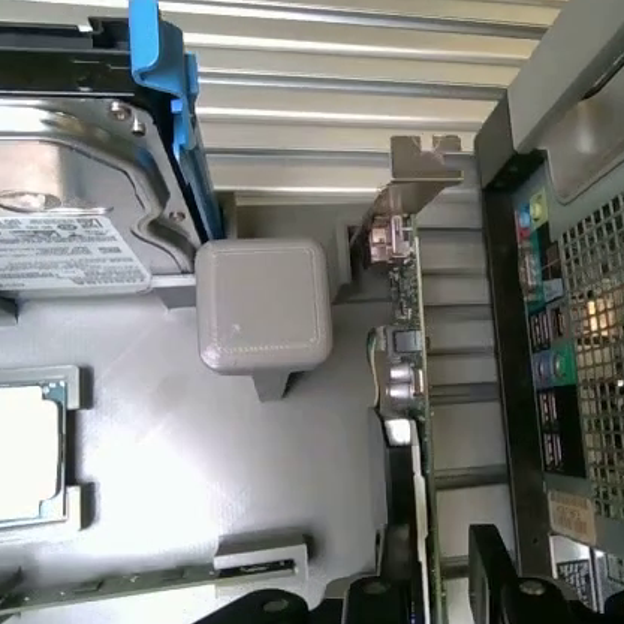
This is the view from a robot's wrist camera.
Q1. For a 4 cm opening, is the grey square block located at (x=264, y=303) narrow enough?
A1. yes

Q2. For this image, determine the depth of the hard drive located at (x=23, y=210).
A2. 15.6 cm

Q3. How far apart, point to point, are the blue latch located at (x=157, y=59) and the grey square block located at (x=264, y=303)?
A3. 5.3 cm

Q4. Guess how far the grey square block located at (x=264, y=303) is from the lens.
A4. 12.9 cm

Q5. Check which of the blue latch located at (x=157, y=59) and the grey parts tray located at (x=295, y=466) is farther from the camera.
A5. the grey parts tray

